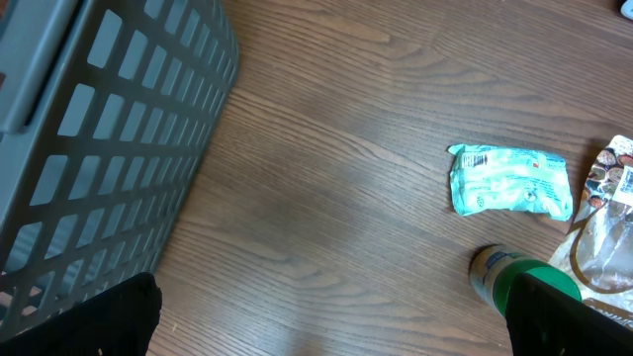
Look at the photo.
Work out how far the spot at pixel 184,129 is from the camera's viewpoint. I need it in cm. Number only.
27.7
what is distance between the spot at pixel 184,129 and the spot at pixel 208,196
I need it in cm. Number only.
13.3
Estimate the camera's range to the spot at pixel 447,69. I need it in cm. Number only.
36.7
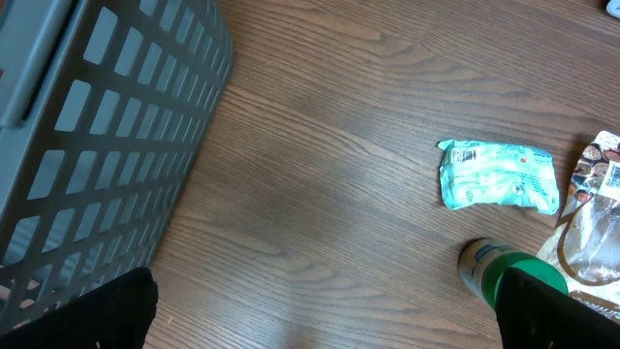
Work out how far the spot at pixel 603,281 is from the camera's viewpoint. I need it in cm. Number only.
33.3
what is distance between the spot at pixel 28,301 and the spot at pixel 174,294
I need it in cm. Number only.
22.7
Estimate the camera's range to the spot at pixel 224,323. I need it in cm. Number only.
39.7
